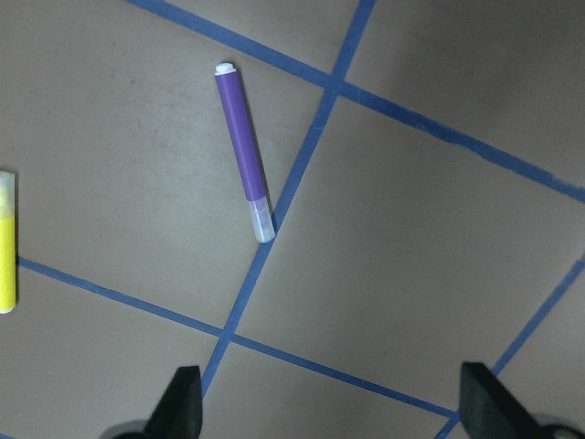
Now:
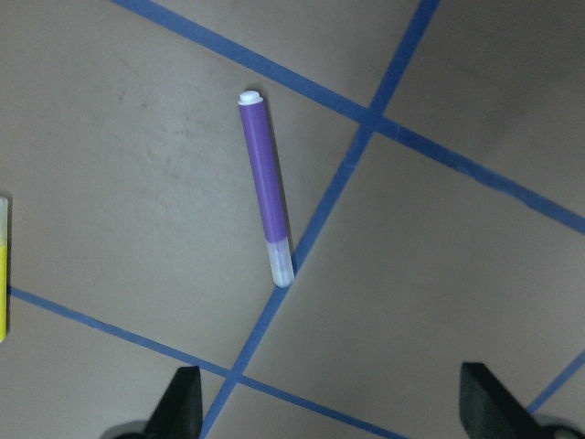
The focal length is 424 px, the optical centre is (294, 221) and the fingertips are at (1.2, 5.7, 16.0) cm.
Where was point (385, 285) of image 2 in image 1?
[359, 239]
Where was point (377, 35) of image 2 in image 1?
[332, 9]
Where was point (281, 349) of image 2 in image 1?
[268, 306]
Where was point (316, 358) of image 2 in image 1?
[301, 314]
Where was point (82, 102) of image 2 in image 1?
[78, 82]
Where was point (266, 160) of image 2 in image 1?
[242, 124]
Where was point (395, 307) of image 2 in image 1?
[370, 260]
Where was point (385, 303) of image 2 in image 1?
[360, 256]
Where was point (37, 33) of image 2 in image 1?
[36, 22]
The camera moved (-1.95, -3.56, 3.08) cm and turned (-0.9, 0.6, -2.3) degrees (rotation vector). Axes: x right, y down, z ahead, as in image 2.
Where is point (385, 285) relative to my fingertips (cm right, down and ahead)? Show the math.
In image 1: (359, 239)
Lens distortion: small
Corrected for the turn = (359, 239) rotated by (0.9, -0.6, 2.3) degrees = (354, 235)
Shift in y = 235 - 285 = -50 px
Pixels from centre = 235 - 221 = 14 px
Depth = (focal length * move down - pixels from centre * move ahead) / shift = (424 * (-3.56) - 14 * 3.08) / (-50) = (-1509.44 - 43.12) / (-50) = -1552.56 / (-50) = 31.1 cm
Right of the camera = (x - centre x) * depth / focal length = (385 - 294) * 31.1 / 424 = 6.7 cm
Down from the camera = (y - centre y) * depth / focal length = (285 - 221) * 31.1 / 424 = 4.7 cm
Offset = (right, down, depth) - fingertips = (6.7, 4.7, 31.1) - (1.2, 5.7, 16.0) = (5.5, -1.0, 15.1) cm
Between the fingers? no
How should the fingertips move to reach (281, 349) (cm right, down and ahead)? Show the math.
In image 1: (268, 306)
Lens distortion: small
Corrected for the turn = (268, 306) rotated by (0.9, -0.6, 2.3) degrees = (260, 298)
Shift in y = 298 - 349 = -51 px
Pixels from centre = 298 - 221 = 77 px
Depth = (focal length * move down - pixels from centre * move ahead) / shift = (424 * (-3.56) - 77 * 3.08) / (-51) = (-1509.44 - 237.16) / (-51) = -1746.6 / (-51) = 34.2 cm
Right of the camera = (x - centre x) * depth / focal length = (281 - 294) * 34.2 / 424 = -1.0 cm
Down from the camera = (y - centre y) * depth / focal length = (349 - 221) * 34.2 / 424 = 10.3 cm
Offset = (right, down, depth) - fingertips = (-1.0, 10.3, 34.2) - (1.2, 5.7, 16.0) = (-2.2, 4.6, 18.2) cm
Between the fingers? no
